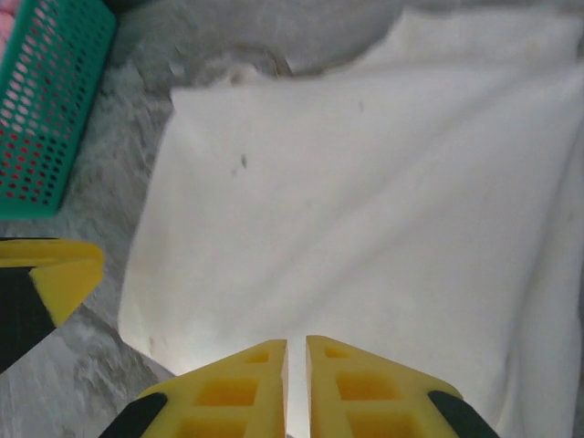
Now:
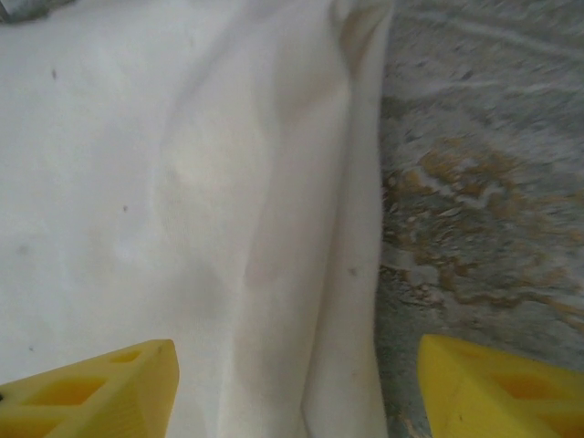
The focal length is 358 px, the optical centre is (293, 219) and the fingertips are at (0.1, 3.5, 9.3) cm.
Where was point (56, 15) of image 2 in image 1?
[332, 77]
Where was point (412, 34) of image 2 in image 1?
out of view
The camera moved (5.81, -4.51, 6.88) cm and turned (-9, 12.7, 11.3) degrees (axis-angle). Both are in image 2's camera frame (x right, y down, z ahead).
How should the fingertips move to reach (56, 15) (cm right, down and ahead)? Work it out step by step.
Match in image 1: (332, 77)
Lens distortion: small
Corrected for the turn = (332, 77) rotated by (9, -12.7, -11.3) degrees = (215, 8)
Disparity in x = 215 - 56 = 159 px
Pixels from centre = 215 - 293 = -78 px
Depth = (focal length · move right - pixels from centre · move ahead) / disparity = (358 · 5.81 - (-78) · 6.88) / 159 = (2079.98 - (-536.64)) / 159 = 2616.62 / 159 = 16.5 cm
Right of the camera ≈ -11.1 cm
Down from the camera ≈ -9.5 cm
From the fingertips = (right, down, depth) - fingertips = (-11.1, -9.5, 16.5) - (0.1, 3.5, 9.3) = (-11.2, -13.0, 7.2) cm
Between the fingers? no
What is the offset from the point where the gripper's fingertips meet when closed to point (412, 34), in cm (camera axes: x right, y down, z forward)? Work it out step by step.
Match in image 1: out of view, so can't triangulate
Depth ≈ 10.6 cm
Right of the camera = (x - centre x) · depth / focal length = (412 - 293) · 10.6 / 358 = 3.5 cm
Down from the camera = (y - centre y) · depth / focal length = (34 - 219) · 10.6 / 358 = -5.5 cm
From the fingertips = (right, down, depth) - fingertips = (3.5, -5.5, 10.6) - (0.1, 3.5, 9.3) = (3.4, -9.0, 1.3) cm
Between the fingers? no
